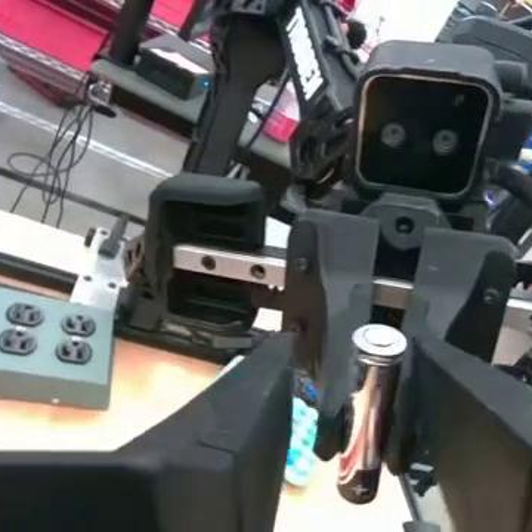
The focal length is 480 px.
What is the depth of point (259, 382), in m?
0.077
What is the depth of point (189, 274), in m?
0.190
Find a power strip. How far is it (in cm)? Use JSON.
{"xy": [9, 345], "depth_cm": 44.7}
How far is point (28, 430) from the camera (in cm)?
43.5
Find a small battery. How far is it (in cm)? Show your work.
Position in the image: (380, 345)
Edge pixels: (362, 502), (381, 326)
Apparent size = √((381 − 362)² + (502 − 326)²) = 177 px
Real size ≈ 3.9 cm
Depth = focal length × real size / apparent size = 480 × 3.9 / 177 = 10.6 cm
